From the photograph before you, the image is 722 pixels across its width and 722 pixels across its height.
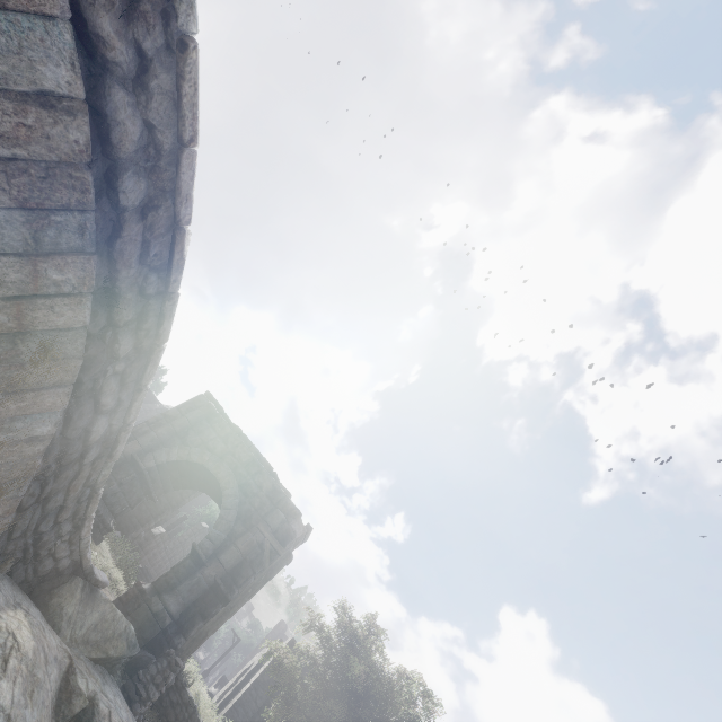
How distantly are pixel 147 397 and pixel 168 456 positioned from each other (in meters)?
26.3

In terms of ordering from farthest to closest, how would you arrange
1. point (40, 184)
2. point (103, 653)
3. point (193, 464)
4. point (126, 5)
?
point (193, 464), point (103, 653), point (40, 184), point (126, 5)

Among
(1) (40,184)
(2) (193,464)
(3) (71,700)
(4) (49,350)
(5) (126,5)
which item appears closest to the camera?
(5) (126,5)

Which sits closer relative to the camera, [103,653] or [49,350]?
[49,350]

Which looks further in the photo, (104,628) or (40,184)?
(104,628)

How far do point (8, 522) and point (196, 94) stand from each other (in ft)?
17.5

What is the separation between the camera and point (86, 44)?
2.11 metres

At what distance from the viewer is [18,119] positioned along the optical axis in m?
2.09

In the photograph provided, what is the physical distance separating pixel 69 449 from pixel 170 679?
26.2ft

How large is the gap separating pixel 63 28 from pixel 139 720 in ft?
41.1

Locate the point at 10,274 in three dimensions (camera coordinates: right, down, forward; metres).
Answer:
(-2.54, -0.63, 2.62)

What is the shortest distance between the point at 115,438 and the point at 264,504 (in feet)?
33.3

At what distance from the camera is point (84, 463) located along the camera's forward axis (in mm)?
4730

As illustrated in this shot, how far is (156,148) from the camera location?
2.75 meters

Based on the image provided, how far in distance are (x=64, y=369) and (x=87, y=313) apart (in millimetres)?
696

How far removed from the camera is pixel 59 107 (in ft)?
7.14

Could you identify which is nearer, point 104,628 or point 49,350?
point 49,350

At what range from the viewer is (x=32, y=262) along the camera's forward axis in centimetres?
266

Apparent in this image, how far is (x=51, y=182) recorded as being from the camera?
2418 mm

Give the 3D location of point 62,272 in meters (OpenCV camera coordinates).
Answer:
(-2.37, -0.70, 2.86)

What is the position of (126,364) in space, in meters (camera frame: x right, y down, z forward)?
(-2.63, 0.04, 4.06)

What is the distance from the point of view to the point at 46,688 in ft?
16.0

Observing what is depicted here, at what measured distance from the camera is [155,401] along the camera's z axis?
120 feet
